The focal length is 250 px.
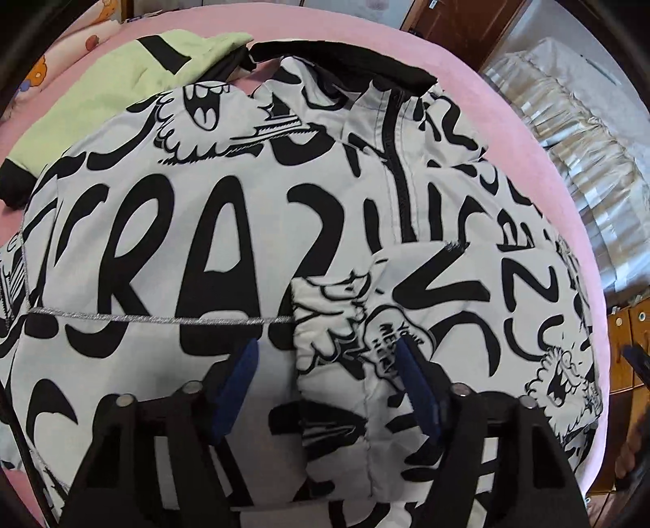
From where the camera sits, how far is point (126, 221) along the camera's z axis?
11.4 centimetres

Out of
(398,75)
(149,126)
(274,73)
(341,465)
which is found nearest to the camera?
(341,465)

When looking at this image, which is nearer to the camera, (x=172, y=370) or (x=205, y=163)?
(x=172, y=370)

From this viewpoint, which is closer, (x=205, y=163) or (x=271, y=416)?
(x=271, y=416)

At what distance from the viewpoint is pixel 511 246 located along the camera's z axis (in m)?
0.198

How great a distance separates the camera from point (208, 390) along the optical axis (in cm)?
7.2

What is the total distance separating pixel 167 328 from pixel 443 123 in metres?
0.319

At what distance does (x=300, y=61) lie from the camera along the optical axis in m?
0.191

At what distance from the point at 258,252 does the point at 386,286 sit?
0.077 meters

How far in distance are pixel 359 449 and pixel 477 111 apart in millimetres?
587

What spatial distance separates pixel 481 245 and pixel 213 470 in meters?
0.229

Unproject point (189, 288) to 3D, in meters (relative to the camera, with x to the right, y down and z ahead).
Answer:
(-0.074, 0.007, 0.124)

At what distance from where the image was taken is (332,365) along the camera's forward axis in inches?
4.34

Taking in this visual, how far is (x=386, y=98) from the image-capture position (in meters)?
0.186

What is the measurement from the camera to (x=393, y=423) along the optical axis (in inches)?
4.16

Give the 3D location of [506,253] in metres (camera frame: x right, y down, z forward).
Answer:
(0.173, -0.022, 0.191)

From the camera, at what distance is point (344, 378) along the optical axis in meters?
0.109

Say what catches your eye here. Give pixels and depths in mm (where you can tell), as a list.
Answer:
- folded-in sleeve [337, 325]: 122 mm
- black-and-white printed jacket [228, 228]: 139 mm
- black collar [341, 61]: 217 mm
- pale green garment [122, 89]
